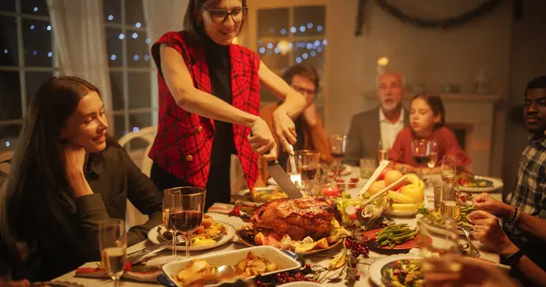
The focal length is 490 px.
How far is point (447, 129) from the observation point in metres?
3.21

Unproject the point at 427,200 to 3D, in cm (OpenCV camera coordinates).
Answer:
(65, 24, 204)

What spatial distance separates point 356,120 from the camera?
3.75 metres

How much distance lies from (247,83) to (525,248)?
140cm

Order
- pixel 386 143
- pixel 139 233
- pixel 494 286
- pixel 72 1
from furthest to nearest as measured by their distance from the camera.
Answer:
pixel 72 1 → pixel 386 143 → pixel 139 233 → pixel 494 286

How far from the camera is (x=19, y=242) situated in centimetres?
149

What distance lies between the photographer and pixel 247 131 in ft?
7.25

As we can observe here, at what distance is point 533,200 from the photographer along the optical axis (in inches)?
84.2

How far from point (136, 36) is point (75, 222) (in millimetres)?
2461

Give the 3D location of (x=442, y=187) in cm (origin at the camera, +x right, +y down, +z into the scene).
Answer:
(54, 14, 154)

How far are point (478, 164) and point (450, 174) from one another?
2.95 m

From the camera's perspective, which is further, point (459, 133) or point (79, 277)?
point (459, 133)

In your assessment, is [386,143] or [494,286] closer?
[494,286]

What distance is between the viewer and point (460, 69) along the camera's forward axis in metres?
4.75

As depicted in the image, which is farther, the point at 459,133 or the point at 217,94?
the point at 459,133

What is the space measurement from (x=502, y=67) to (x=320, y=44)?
5.79 ft

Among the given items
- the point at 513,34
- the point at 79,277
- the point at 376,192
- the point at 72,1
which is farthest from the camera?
the point at 513,34

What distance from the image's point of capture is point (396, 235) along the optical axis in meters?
1.44

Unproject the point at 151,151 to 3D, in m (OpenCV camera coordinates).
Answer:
(-0.53, 0.03, 2.13)

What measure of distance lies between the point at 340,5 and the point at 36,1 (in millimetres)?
2925

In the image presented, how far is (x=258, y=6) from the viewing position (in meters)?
5.01

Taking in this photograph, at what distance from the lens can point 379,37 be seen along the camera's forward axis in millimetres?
4883

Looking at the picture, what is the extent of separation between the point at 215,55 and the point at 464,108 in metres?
3.32
